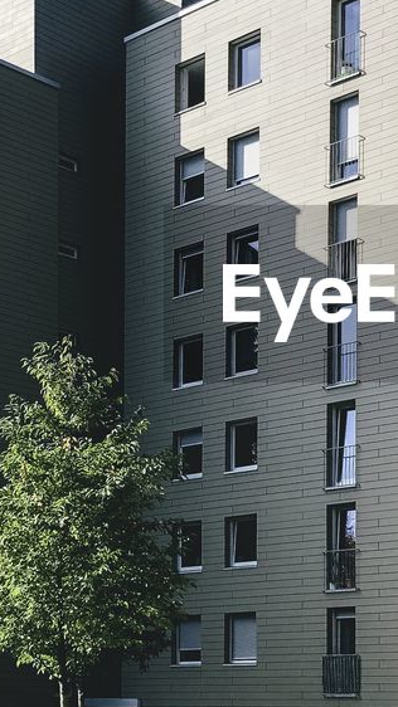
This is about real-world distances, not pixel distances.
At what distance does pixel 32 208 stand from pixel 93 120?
4.79 meters

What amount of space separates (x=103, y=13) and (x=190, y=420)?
548 inches

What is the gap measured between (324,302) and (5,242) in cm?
953

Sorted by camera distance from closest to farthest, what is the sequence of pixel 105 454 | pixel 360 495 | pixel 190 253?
pixel 105 454 → pixel 360 495 → pixel 190 253

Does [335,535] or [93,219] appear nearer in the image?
[335,535]

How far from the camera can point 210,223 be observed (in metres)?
41.5

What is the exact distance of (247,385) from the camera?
39.7 m

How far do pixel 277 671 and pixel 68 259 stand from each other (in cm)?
1397

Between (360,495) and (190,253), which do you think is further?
(190,253)

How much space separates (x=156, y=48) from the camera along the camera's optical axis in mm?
44386

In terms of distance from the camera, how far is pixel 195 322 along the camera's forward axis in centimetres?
4166

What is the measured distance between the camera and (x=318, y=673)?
36512 mm

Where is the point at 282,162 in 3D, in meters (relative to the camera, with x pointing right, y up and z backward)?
(2.23, 5.09, -39.77)

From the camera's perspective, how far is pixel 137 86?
4484 centimetres

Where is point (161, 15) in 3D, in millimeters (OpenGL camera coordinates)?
(-1172, 10608, -46857)

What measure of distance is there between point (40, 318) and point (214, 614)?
9.66m

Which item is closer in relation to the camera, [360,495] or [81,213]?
[360,495]

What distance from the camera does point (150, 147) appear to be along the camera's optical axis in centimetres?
4396

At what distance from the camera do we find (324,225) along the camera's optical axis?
3805cm

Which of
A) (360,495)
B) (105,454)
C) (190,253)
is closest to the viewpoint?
(105,454)

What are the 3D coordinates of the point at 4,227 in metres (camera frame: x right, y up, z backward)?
(-5.36, 3.51, -41.78)

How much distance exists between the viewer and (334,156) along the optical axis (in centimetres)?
3834

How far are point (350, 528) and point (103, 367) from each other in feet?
36.9
